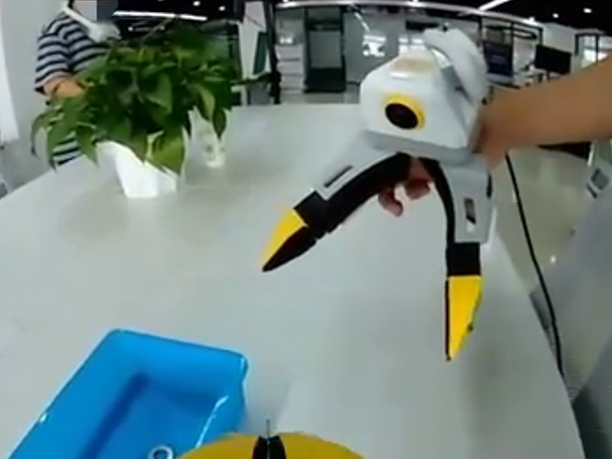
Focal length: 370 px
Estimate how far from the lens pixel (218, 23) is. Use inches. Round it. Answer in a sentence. Measured from the camera, pixel (218, 23) is 187 inches away.
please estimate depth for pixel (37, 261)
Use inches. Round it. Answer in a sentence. In this image, the depth of pixel (37, 261) is roughly 19 inches.
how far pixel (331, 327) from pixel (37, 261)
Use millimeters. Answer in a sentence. Going straight from pixel (331, 327) to pixel (37, 261) covers 463 millimeters.
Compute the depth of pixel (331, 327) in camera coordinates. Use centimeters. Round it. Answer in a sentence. The distance from the camera to pixel (331, 327) is 34 centimeters.
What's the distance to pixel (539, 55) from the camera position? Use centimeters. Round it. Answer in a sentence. The range from the camera to pixel (539, 55) is 387 centimeters.
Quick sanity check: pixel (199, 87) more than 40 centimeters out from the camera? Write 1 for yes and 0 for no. 1
